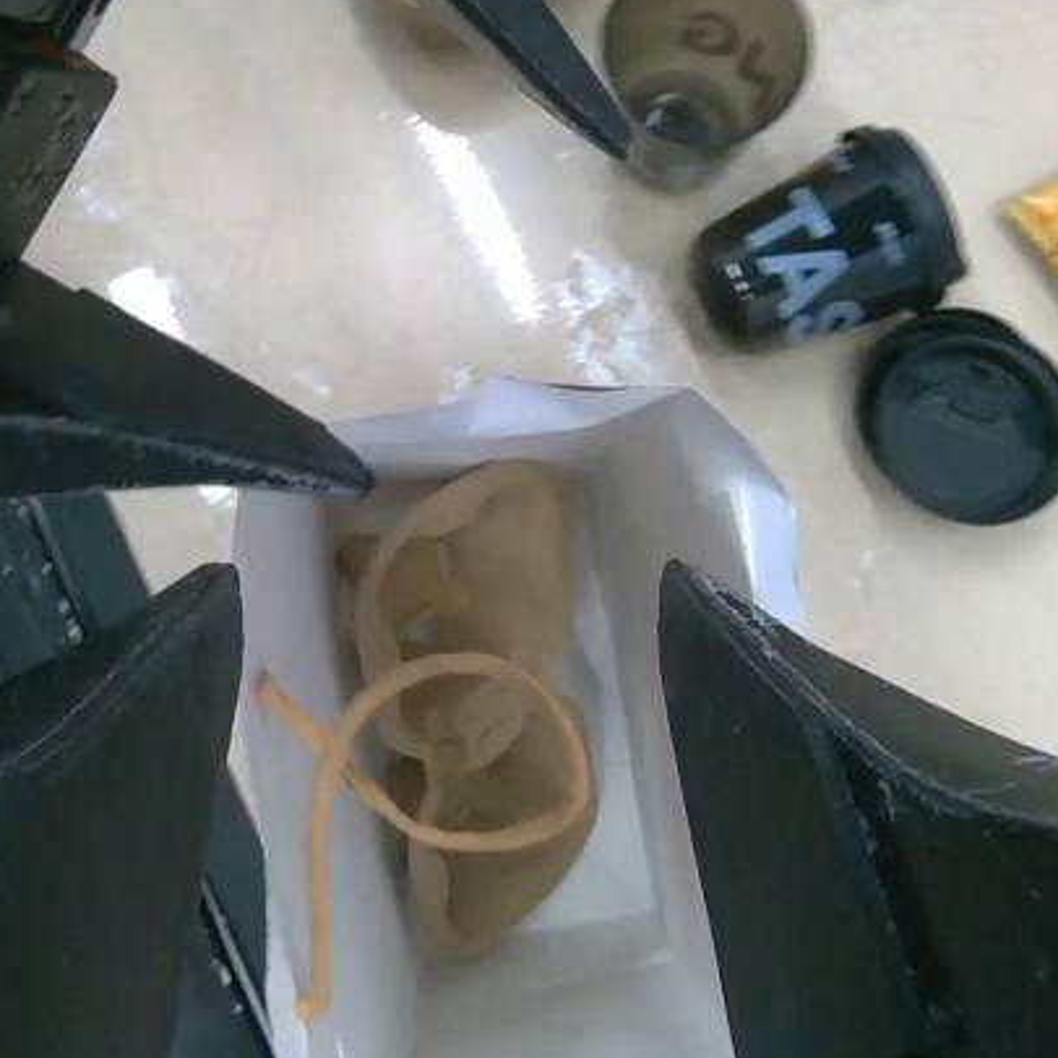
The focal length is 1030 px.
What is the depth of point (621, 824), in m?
0.48
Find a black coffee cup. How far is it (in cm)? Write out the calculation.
Pixel: (850, 243)
Endpoints: (706, 311), (941, 194)
Size in pixels = √((941 − 706)² + (311 − 194)²) = 263 px
True size ≈ 10.8 cm
Depth = focal length × true size ÷ size in pixels = 1030 × 10.8 ÷ 263 = 42.3 cm
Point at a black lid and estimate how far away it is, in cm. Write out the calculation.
Pixel: (968, 413)
Endpoints: (881, 348), (1056, 491)
Size in pixels = √((1056 − 881)² + (491 − 348)²) = 226 px
True size ≈ 10.1 cm
Depth = focal length × true size ÷ size in pixels = 1030 × 10.1 ÷ 226 = 46.0 cm
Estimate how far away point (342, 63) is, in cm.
54.0
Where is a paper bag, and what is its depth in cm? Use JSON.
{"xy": [603, 981], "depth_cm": 43.8}
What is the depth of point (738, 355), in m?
0.51
